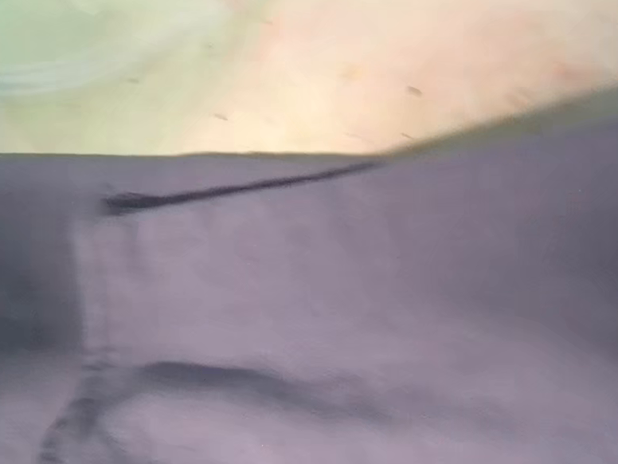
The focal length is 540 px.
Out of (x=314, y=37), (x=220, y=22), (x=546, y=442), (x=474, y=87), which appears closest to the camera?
(x=546, y=442)

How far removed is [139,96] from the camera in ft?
1.025

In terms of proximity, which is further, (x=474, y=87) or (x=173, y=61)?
(x=173, y=61)

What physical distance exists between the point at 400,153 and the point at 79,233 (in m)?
0.173

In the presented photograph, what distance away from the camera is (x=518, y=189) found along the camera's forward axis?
199 millimetres

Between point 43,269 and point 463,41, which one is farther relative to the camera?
point 43,269

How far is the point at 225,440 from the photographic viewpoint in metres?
0.214

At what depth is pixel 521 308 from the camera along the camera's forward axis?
0.189 m

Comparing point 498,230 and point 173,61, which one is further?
point 173,61

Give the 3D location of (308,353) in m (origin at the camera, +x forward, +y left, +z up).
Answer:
(0.217, -0.001, -0.047)

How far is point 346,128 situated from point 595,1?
119 mm

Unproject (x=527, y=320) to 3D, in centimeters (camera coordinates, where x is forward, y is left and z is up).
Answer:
(18.7, -7.9, -3.0)

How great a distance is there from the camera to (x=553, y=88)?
23.1 cm

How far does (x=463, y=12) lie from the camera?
0.827 feet

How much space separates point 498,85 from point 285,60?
10.7 centimetres

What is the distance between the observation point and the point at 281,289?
23.2 cm

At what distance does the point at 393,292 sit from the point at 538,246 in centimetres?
5.7

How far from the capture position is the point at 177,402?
0.231m

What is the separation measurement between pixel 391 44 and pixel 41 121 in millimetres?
213

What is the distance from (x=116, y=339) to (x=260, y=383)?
0.090 metres

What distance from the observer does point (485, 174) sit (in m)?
0.206

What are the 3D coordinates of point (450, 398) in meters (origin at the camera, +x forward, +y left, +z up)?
(0.190, -0.052, -0.057)

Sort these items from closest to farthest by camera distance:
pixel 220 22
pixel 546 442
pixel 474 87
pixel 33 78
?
pixel 546 442 → pixel 474 87 → pixel 220 22 → pixel 33 78
